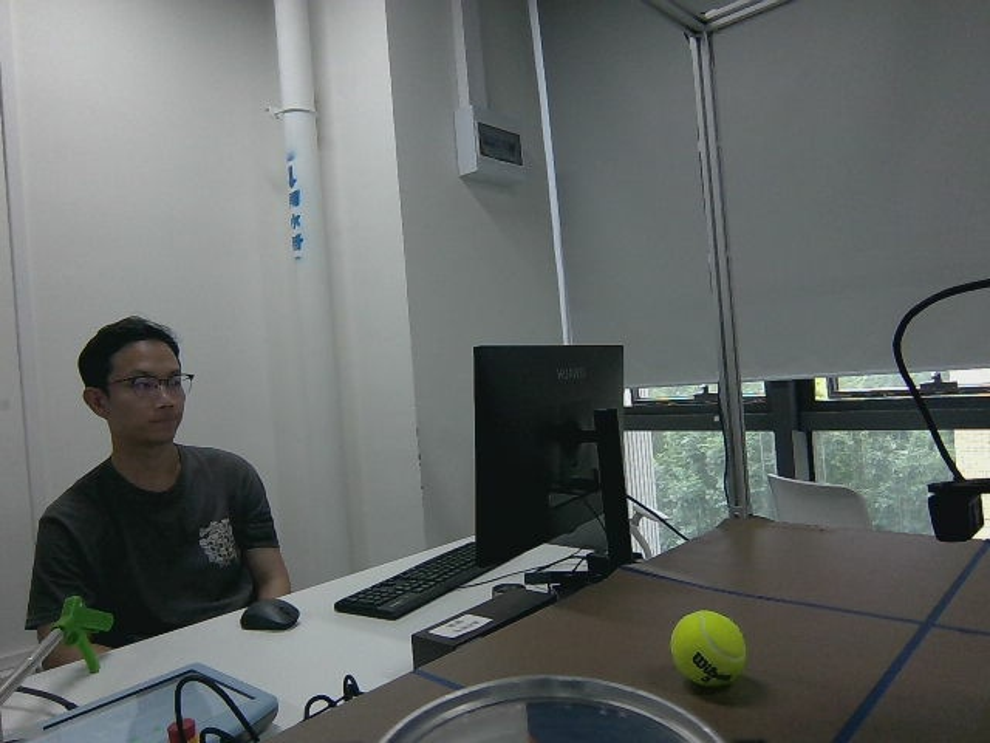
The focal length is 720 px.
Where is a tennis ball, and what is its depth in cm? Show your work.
Location: (709, 650)
Edge pixels: (670, 649), (746, 649)
Span in pixels = 746 - 670 = 76 px
Physical span ≈ 6.8 cm
Distance from the camera = focal length × physical span / span in pixels = 720 × 6.8 / 76 = 64.4 cm
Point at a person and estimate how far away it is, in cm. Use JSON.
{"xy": [149, 527], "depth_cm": 145.3}
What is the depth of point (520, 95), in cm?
303.8
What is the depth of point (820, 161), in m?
2.462
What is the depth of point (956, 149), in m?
2.214
